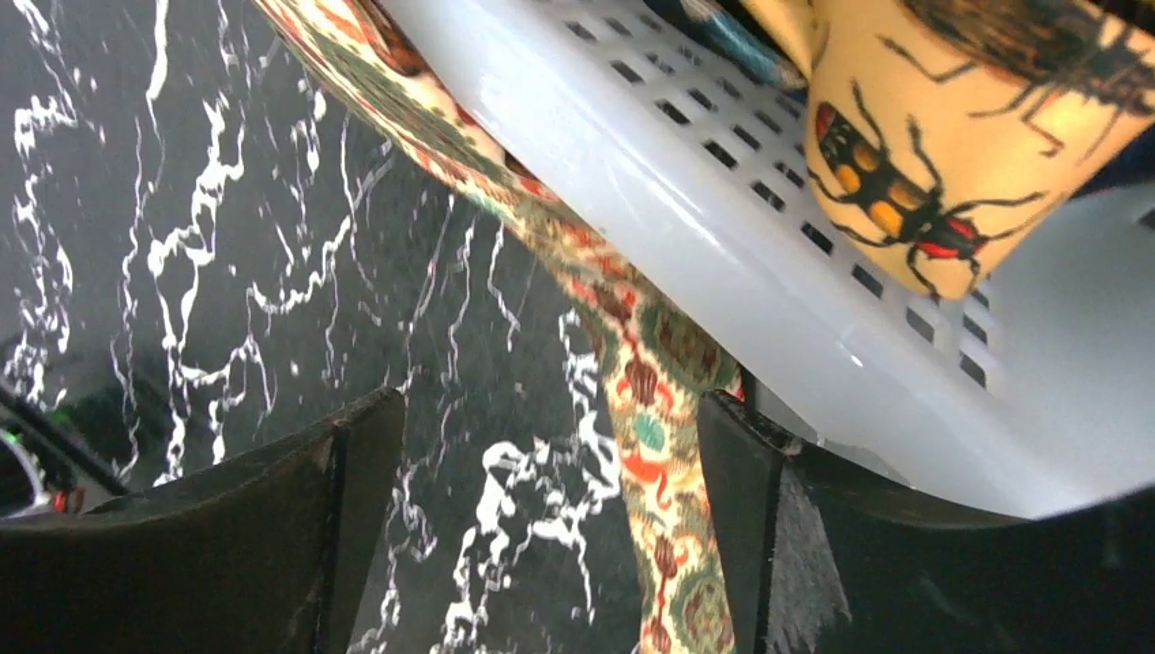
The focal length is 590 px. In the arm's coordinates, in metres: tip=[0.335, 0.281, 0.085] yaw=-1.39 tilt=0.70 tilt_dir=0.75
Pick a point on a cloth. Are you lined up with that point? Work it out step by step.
Cloth: at (663, 360)
Going straight down, the gripper lands at: (621, 341)
Offset right in the image ~ 0.015 m
Offset up in the image ~ -0.004 m
Image right, in the arm's axes = (cos(yaw), sin(yaw)) = (cos(-1.39), sin(-1.39)) = (0.180, -0.984)
Image up, in the arm's axes = (-sin(yaw), cos(yaw)) = (0.984, 0.180)
Move = offset right * image right + offset up * image up = 0.015 * (0.180, -0.984) + (-0.004) * (0.984, 0.180) = (-0.001, -0.015) m
New position = tip + move = (0.335, 0.281) + (-0.001, -0.015) = (0.334, 0.266) m
Length of the move = sqrt((-0.001)**2 + (-0.015)**2) = 0.015 m
Lined up (within 0.02 m)? 0.015 < 0.02, so yes
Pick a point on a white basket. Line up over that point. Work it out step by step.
White basket: at (975, 395)
Going straight down, the gripper lands at: (621, 341)
Offset right in the image ~ 0.087 m
Offset up in the image ~ 0.023 m (measured parallel to the ground, though from here the point appears below the landing spot)
Image right, in the arm's axes = (cos(yaw), sin(yaw)) = (cos(-1.39), sin(-1.39)) = (0.180, -0.984)
Image up, in the arm's axes = (-sin(yaw), cos(yaw)) = (0.984, 0.180)
Move = offset right * image right + offset up * image up = 0.087 * (0.180, -0.984) + 0.023 * (0.984, 0.180) = (0.038, -0.081) m
New position = tip + move = (0.335, 0.281) + (0.038, -0.081) = (0.373, 0.200) m
Length of the move = sqrt(0.038**2 + (-0.081)**2) = 0.089 m
Already lined up (within 0.02 m)? 0.089 >= 0.02, so no
